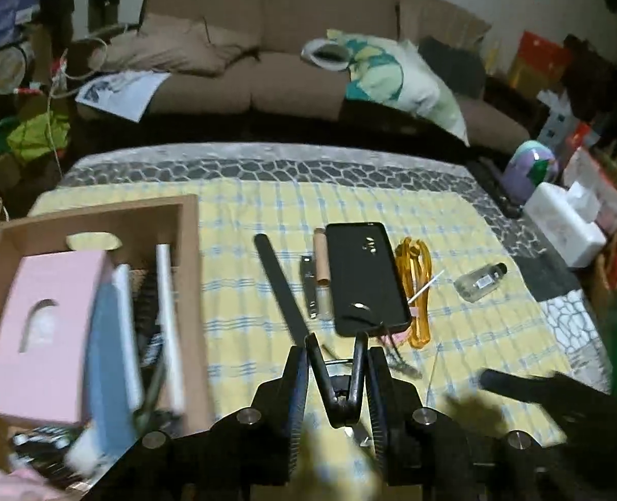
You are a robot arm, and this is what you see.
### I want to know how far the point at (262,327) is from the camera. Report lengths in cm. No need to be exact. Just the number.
28

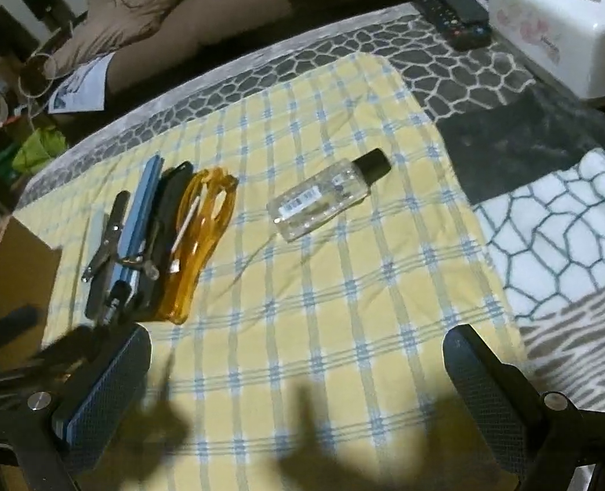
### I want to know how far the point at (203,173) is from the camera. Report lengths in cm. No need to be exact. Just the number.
31

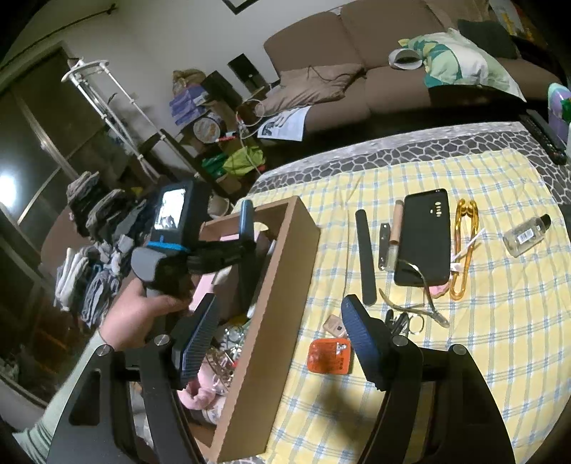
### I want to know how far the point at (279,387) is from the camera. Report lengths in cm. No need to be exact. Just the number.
22

